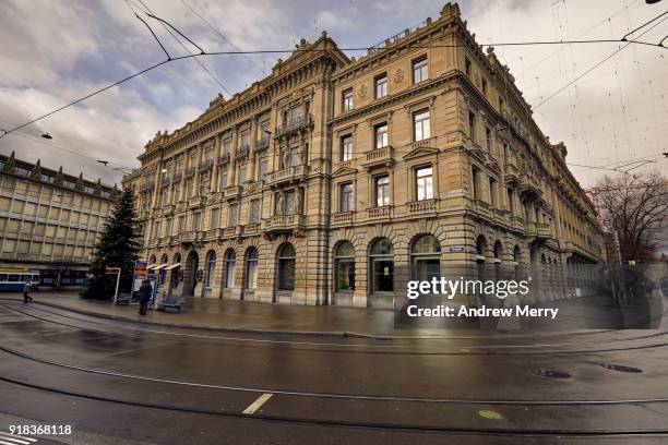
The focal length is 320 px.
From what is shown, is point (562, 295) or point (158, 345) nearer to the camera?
point (158, 345)

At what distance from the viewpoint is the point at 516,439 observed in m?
3.96

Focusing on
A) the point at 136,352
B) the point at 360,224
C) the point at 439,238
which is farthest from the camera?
the point at 360,224

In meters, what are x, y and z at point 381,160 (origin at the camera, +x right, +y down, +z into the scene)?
(3.24, -4.21, 21.75)

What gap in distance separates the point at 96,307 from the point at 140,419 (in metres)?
18.8

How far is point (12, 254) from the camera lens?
5062 cm

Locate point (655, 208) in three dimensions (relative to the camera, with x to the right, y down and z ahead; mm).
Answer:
(33972, -1442, 33656)

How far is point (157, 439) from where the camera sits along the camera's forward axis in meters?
3.79

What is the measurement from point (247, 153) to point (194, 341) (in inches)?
950

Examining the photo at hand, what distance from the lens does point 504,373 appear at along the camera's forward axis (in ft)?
22.3

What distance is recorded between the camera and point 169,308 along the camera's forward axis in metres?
19.9

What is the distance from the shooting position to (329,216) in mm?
24531

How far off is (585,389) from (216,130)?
122 ft

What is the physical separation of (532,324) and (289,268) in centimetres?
1672

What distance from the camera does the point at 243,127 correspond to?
108 feet

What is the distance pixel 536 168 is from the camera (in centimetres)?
3462

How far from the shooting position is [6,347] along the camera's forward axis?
8508 mm

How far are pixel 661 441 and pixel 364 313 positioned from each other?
14.3 m

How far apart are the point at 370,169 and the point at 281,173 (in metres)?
7.92

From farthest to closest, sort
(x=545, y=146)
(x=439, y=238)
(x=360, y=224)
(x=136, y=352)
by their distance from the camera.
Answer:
(x=545, y=146), (x=360, y=224), (x=439, y=238), (x=136, y=352)

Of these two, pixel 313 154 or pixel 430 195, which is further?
pixel 313 154

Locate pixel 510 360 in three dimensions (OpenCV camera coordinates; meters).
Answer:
(4.47, 3.50, 8.07)
